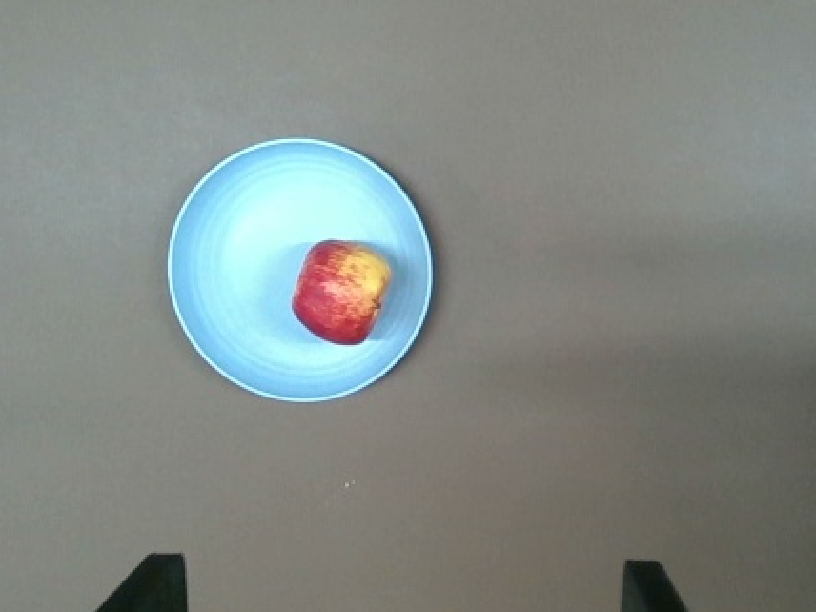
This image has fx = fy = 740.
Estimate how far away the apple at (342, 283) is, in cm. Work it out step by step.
Real span ≈ 7.1 cm
Opposite edges: (324, 338), (356, 242)
Span in pixels = sqrt((356 - 324)^2 + (338 - 242)^2) = 101 px
Distance from the camera = focal length * real span / span in pixels = 740 * 7.1 / 101 = 52.0 cm
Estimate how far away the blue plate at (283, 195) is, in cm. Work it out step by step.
Real span ≈ 19.9 cm
Opposite edges: (168, 270), (431, 270)
Span in pixels = 431 - 168 = 263 px
Distance from the camera = focal length * real span / span in pixels = 740 * 19.9 / 263 = 56.0 cm
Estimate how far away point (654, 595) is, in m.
0.133
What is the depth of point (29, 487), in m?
0.607
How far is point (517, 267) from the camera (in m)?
0.585
